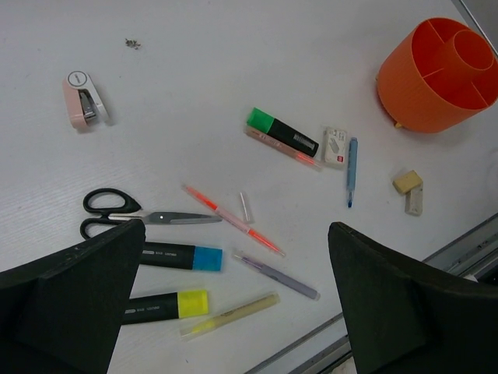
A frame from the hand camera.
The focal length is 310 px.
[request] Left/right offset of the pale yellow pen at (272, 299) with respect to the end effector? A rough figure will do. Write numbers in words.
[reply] right: four centimetres
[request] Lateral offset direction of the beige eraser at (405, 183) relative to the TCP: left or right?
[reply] right
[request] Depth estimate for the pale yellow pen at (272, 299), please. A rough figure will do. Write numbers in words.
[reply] thirty-six centimetres
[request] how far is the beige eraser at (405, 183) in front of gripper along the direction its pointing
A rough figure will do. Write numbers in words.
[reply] twenty centimetres
